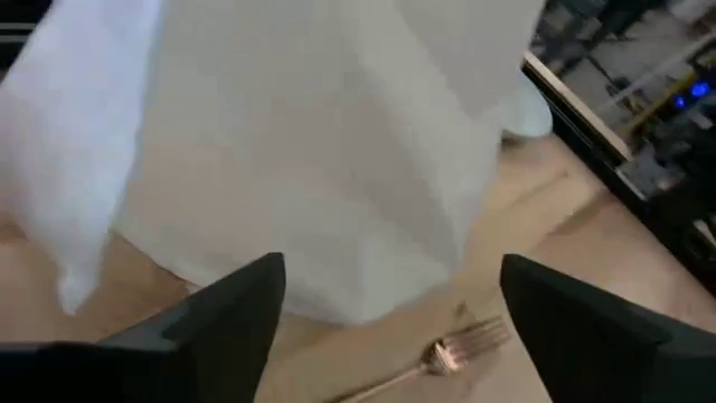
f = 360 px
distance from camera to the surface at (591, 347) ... 71mm.
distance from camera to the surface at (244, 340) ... 78mm.
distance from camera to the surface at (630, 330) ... 62mm.
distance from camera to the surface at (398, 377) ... 229mm.
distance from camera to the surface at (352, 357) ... 225mm.
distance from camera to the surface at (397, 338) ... 245mm.
